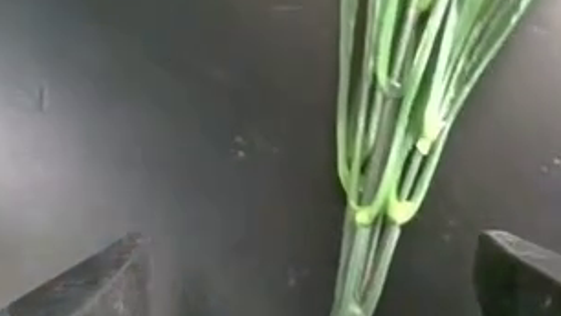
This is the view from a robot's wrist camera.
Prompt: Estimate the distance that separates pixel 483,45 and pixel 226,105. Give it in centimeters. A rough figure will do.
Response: 6 centimeters

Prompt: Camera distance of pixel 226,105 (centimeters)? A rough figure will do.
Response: 15 centimeters

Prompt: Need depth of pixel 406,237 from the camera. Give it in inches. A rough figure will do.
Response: 5 inches

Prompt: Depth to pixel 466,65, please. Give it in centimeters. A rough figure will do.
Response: 14 centimeters

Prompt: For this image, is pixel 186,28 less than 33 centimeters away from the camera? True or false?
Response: True

